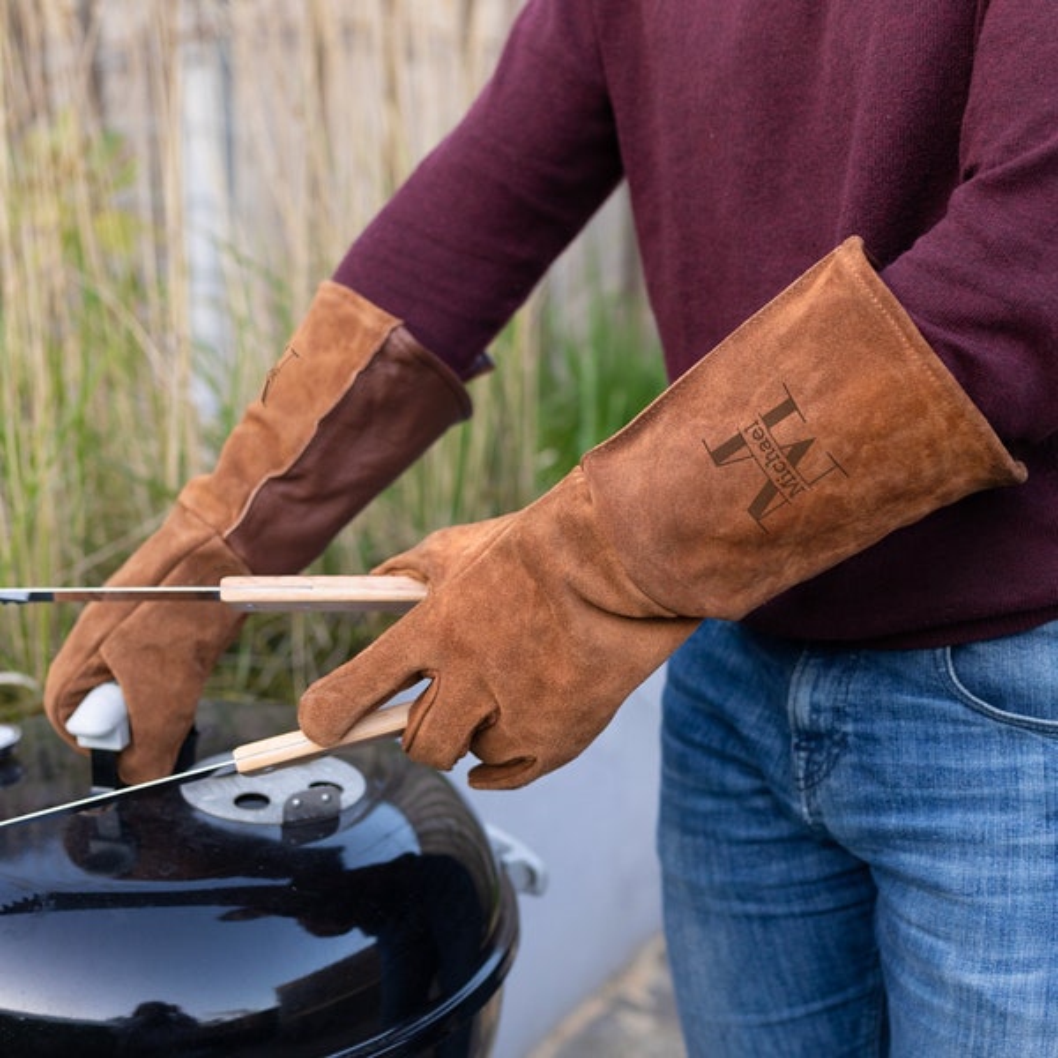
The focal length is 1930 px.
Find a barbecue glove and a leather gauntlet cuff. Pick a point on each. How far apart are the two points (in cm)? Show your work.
Barbecue glove: pixel (676, 529), depth ≈ 95.8 cm
Leather gauntlet cuff: pixel (790, 447), depth ≈ 94.1 cm
Offset in the image plane ≈ 6.8 cm
Depth offset = 95.8 − 94.1 = 1.7 cm
Distance = √(offset in the image plane² + depth offset²) = √(6.8² + 1.7²) = 7.0 cm
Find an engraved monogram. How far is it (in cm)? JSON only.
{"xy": [776, 457], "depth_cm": 94.2}
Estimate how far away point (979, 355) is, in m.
0.921
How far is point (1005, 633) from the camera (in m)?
1.055
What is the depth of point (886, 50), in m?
1.013
